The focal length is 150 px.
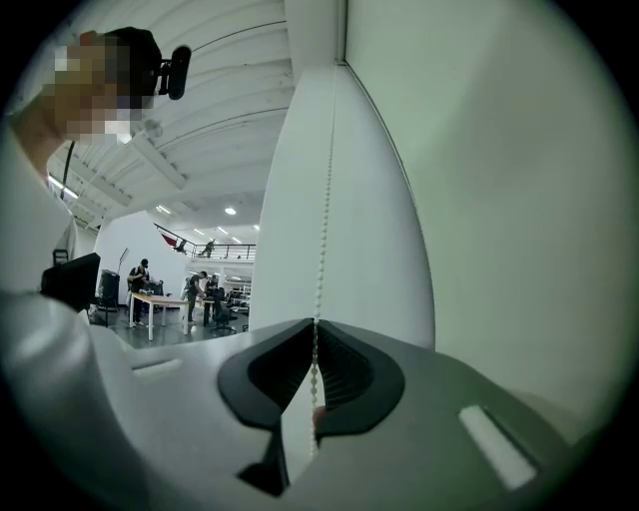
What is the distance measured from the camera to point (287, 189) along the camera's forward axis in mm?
205

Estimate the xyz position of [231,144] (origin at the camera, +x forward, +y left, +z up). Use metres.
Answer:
(1.227, 0.908, 1.098)

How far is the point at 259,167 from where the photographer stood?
156.3 centimetres

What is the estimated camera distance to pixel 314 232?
18.5cm

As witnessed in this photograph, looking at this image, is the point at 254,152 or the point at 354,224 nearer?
the point at 354,224

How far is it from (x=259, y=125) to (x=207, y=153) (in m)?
0.72

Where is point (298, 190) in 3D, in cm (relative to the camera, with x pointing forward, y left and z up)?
(20.3, 3.0, 8.6)

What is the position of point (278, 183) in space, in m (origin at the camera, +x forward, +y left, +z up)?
(0.210, 0.061, 0.101)

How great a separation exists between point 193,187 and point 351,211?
2.33 meters

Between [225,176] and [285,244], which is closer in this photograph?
[285,244]

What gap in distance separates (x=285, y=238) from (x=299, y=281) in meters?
0.06

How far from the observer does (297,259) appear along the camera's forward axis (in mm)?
175

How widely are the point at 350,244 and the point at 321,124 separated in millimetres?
263

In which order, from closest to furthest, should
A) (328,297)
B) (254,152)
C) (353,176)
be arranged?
(328,297), (353,176), (254,152)

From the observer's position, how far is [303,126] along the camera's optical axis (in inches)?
9.96

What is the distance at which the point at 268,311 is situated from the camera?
6.26 inches

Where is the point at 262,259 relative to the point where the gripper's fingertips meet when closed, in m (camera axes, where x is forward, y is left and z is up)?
(0.071, 0.063, 0.041)

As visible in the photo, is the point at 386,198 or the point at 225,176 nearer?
the point at 386,198

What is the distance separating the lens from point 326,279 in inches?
6.53

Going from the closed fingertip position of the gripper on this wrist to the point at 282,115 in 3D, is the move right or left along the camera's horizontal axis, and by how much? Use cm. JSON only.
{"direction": "left", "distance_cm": 31.2}

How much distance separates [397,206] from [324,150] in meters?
0.15

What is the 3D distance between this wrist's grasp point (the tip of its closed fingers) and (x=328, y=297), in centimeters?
5.5

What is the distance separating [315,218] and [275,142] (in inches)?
61.56

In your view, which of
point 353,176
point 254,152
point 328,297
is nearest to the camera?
point 328,297

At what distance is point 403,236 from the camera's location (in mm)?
180

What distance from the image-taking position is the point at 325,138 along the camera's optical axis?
0.24 metres
